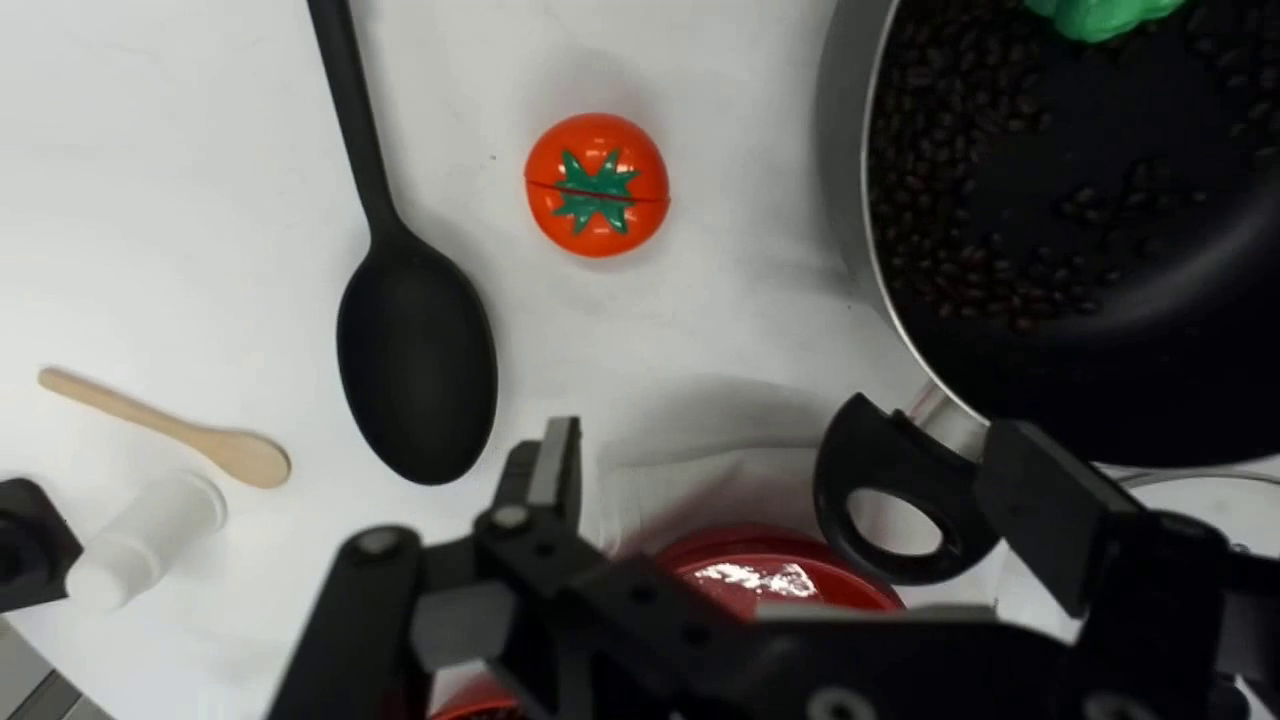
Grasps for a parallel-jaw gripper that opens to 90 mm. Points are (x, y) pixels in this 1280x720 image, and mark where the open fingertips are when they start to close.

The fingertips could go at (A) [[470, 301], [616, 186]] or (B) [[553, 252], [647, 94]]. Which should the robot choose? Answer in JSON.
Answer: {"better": "B", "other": "finger_hits_object"}

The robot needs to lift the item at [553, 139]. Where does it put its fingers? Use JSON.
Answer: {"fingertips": [[512, 140], [687, 218]]}

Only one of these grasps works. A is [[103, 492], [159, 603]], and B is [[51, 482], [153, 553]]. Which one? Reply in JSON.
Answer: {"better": "A", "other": "finger_hits_object"}

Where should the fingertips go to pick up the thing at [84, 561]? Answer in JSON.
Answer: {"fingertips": [[89, 513], [187, 582]]}

